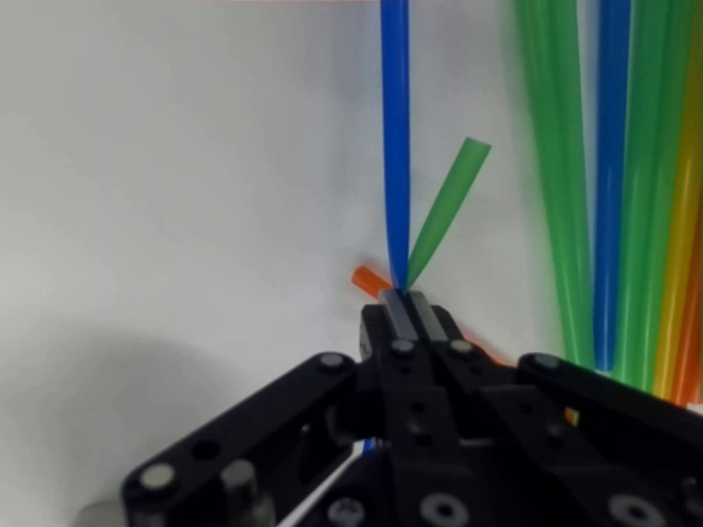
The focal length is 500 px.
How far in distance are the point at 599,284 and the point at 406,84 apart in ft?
0.359

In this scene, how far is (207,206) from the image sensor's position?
0.597 ft

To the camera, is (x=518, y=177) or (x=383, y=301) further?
(x=518, y=177)

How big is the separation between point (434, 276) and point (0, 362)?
18.9cm

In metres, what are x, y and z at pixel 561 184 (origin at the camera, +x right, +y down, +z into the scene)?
(0.074, -0.028, 0.186)

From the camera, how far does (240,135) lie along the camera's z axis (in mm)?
172

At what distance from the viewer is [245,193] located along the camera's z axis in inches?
7.13

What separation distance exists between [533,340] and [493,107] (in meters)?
0.100

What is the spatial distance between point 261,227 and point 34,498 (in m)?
0.191

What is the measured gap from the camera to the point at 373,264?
0.198 meters

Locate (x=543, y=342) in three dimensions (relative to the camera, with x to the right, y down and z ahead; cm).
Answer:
(8.0, 3.3, 22.0)

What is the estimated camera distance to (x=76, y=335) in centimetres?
20.1

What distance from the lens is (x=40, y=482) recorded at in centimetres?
23.6

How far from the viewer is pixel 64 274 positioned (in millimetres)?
189

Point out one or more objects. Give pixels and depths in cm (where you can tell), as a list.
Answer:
- red-orange straw (368,280)
- blue straw (395,132): 16.8 cm
- green straw (449,204): 18.3 cm

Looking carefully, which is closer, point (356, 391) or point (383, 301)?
point (356, 391)

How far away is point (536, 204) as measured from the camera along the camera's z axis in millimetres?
192

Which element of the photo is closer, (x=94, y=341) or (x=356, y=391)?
(x=356, y=391)
